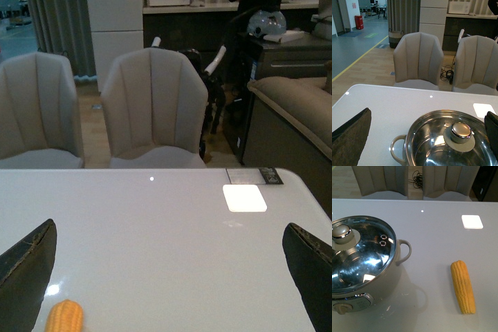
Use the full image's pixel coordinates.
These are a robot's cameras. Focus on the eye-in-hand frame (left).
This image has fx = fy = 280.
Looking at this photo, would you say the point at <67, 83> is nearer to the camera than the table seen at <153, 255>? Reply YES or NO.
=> NO
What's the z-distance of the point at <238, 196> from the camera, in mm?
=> 695 mm
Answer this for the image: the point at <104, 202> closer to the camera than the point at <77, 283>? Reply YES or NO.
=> NO
